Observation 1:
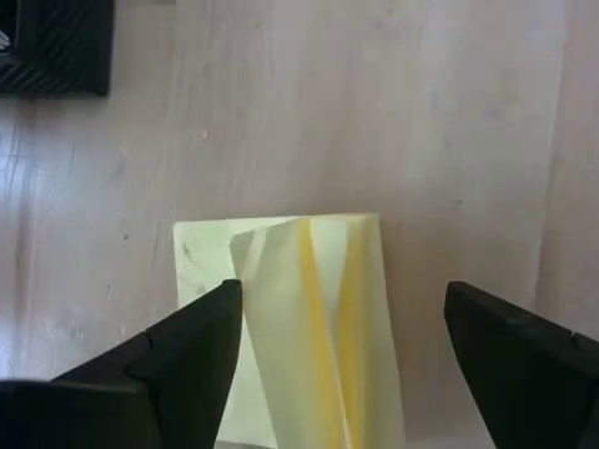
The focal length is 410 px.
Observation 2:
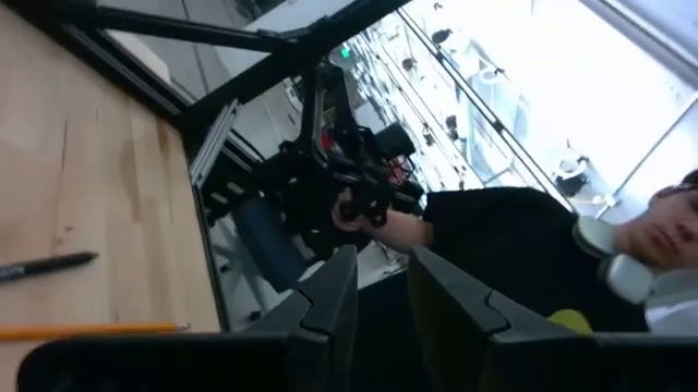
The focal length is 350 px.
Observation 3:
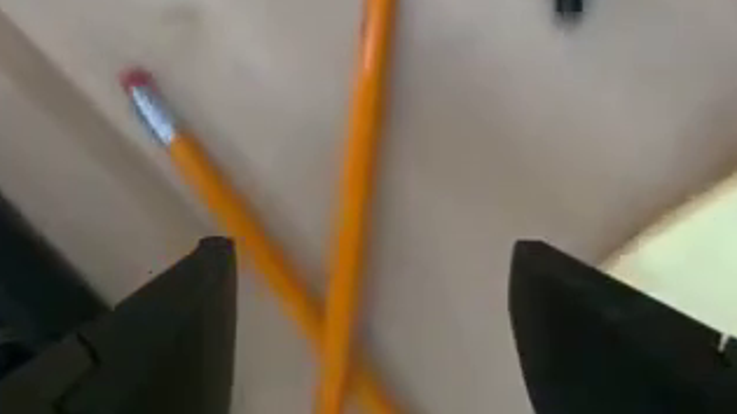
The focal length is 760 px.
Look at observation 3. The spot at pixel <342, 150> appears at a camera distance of 20.6 cm.
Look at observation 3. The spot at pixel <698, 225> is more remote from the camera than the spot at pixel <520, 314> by 9.1 cm.
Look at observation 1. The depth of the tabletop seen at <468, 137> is 12.9 cm.
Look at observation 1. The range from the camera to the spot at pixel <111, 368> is 6.1 cm.
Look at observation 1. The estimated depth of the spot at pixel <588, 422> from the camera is 5.8 cm.
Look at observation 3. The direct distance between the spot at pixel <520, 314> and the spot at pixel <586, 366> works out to 1.9 cm.
